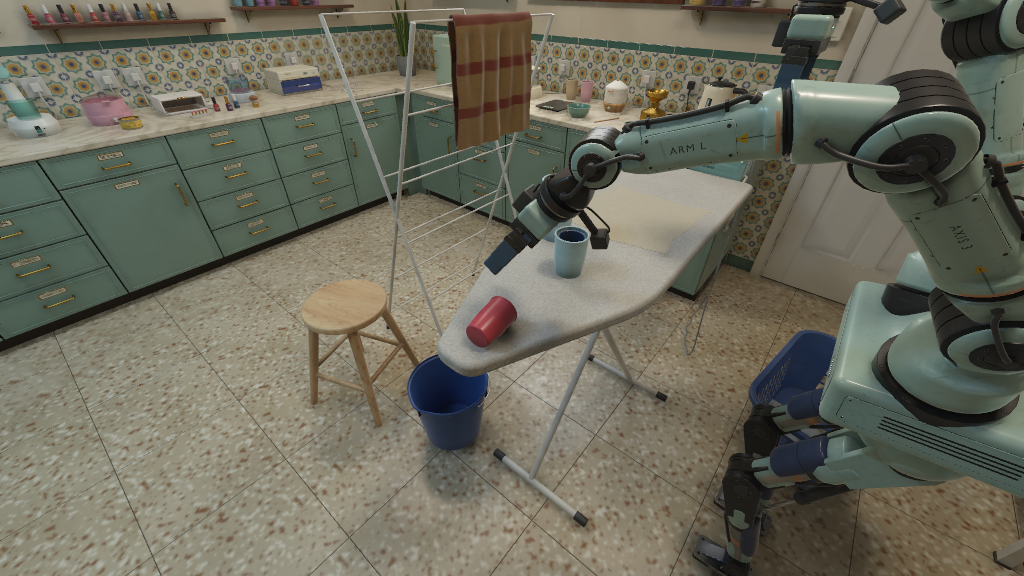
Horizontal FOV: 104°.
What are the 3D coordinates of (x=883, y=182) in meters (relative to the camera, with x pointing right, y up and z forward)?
(0.360, 0.102, 0.393)

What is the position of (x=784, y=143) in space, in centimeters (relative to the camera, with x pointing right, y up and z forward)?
(27.3, 14.5, 40.6)

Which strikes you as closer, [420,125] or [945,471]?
[945,471]

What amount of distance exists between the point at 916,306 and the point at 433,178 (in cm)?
280.3

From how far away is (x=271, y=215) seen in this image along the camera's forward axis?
2.466m

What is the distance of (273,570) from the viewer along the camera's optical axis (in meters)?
1.172

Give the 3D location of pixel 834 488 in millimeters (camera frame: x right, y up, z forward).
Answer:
(674, -419, 847)

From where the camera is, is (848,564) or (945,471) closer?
(945,471)

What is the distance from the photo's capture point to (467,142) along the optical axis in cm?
128.3

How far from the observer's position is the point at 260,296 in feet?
7.195

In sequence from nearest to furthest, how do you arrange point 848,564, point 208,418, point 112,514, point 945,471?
point 945,471 < point 848,564 < point 112,514 < point 208,418

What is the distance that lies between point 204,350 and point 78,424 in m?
0.462

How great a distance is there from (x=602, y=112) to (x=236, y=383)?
225.0cm

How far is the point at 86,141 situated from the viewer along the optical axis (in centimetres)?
176.5

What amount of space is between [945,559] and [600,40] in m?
2.661

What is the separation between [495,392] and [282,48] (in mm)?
2653

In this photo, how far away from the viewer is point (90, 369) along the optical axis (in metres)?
1.768

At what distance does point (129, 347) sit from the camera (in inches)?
73.91

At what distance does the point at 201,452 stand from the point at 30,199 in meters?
1.330

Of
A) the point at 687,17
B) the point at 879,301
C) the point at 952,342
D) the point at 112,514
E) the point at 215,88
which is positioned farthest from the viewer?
the point at 215,88

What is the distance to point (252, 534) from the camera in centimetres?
124.7

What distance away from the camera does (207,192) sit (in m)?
2.164
